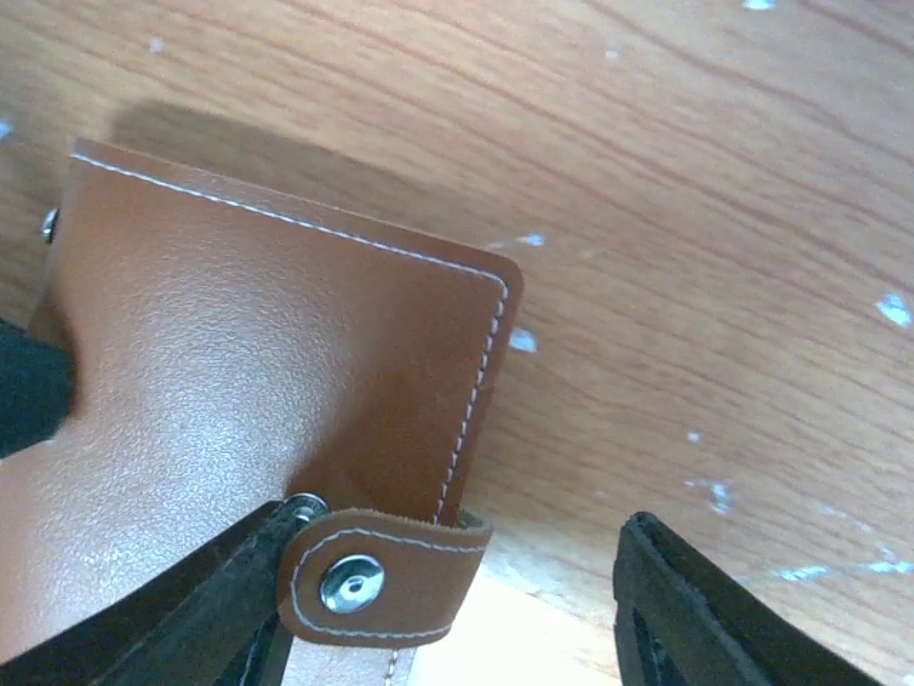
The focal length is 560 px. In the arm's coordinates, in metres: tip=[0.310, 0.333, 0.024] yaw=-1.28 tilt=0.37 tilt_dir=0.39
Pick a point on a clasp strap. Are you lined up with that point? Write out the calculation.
Clasp strap: pixel (379, 572)
Spot straight below the gripper: (465, 530)
Offset right in the picture ≈ -0.012 m
Offset up in the picture ≈ 0.002 m
Picture right, in the arm's axes = (cos(yaw), sin(yaw)) = (cos(-1.28), sin(-1.28)) = (0.287, -0.958)
Picture up, in the arm's axes = (-sin(yaw), cos(yaw)) = (0.958, 0.287)
Move = offset right × picture right + offset up × picture up = -0.012 × (0.287, -0.958) + 0.002 × (0.958, 0.287) = (-0.002, 0.012) m
Goal = tip + move = (0.310, 0.333) + (-0.002, 0.012) = (0.308, 0.345) m
Distance to move = √((-0.002)² + 0.012²) = 0.012 m
Lined up (within 0.02 m)? 0.012 < 0.02, so yes
